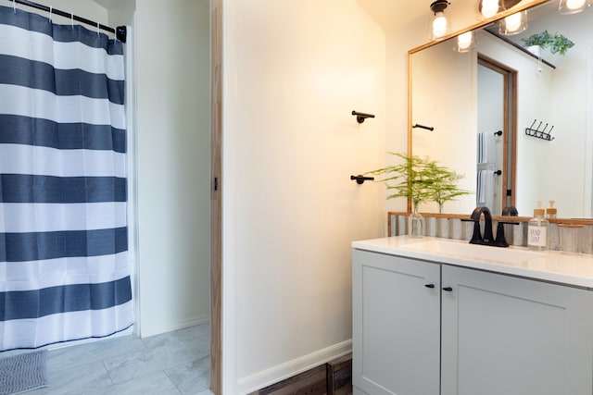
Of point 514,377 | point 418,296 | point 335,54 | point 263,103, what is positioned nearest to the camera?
point 514,377

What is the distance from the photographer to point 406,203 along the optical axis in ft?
6.56

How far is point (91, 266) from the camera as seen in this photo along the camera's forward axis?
209 cm

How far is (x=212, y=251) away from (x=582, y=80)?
1750mm

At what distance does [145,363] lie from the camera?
6.15 ft

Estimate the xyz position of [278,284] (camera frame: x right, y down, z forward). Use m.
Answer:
(-0.09, 0.44, 1.62)

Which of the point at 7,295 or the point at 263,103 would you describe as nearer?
the point at 263,103

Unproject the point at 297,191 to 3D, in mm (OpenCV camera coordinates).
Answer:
(7, -29, 1691)

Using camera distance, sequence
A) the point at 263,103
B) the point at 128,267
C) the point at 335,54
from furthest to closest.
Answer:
the point at 128,267, the point at 335,54, the point at 263,103

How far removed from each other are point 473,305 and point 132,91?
236 centimetres

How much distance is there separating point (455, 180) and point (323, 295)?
0.96 metres

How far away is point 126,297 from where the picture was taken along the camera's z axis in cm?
221

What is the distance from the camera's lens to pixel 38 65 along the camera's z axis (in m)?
1.92

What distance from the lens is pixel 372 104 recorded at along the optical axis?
205 centimetres

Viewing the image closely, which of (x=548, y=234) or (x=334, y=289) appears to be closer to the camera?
(x=548, y=234)

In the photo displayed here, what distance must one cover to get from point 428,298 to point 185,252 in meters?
1.76

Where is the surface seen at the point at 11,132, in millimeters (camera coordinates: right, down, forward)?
(-1603, -365, 1829)

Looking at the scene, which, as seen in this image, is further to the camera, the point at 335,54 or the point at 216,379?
the point at 335,54

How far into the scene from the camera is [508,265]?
3.51 feet

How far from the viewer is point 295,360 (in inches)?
66.0

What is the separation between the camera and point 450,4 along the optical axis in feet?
5.69

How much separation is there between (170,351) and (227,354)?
77 cm

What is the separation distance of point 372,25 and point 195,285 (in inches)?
86.7
